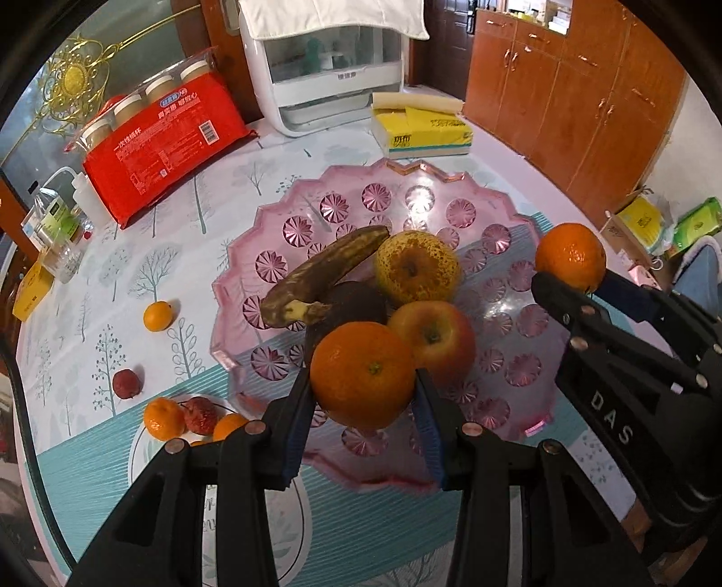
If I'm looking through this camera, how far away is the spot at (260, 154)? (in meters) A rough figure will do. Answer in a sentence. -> Measured from the camera, the spot at (260, 154) is 0.39 meters away.
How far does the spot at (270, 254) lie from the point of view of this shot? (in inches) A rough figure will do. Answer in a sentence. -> The distance from the camera to the spot at (270, 254) is 9 inches.
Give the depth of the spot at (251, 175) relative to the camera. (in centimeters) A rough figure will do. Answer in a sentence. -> From where the picture was taken, the spot at (251, 175) is about 36 centimeters away.
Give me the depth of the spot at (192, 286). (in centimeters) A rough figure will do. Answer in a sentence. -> Relative to the camera, the spot at (192, 286) sits at a depth of 27 centimeters.
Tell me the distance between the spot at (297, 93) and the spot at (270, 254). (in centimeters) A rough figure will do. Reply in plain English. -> Straight-line distance, the spot at (297, 93) to the spot at (270, 254): 29 centimeters.
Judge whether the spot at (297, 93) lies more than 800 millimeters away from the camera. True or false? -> false
